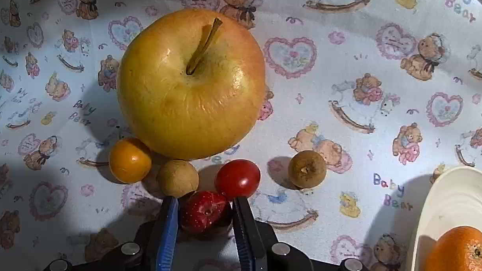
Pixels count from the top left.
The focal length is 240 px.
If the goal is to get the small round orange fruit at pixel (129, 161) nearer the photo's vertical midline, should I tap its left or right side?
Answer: left
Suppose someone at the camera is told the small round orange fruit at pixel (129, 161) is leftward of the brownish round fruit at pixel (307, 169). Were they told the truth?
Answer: yes
